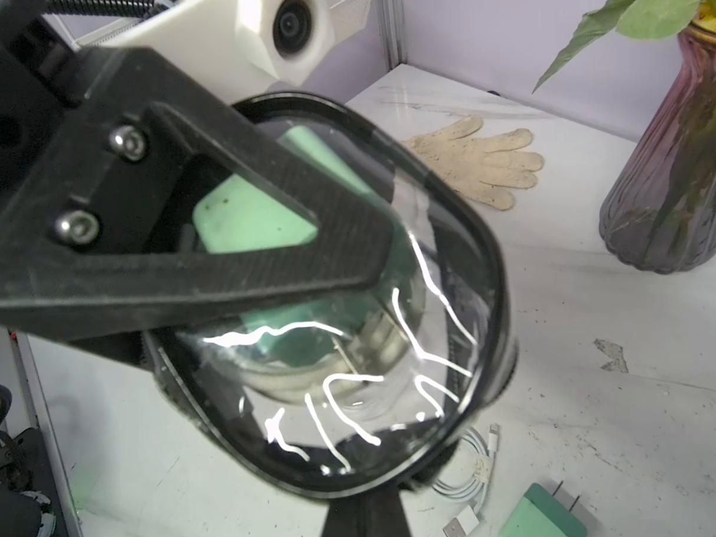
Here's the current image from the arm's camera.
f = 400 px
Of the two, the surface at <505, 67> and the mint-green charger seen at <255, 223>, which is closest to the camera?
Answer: mint-green charger seen at <255, 223>
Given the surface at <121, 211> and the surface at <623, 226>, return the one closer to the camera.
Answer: surface at <121, 211>
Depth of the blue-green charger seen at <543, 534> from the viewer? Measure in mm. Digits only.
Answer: 269
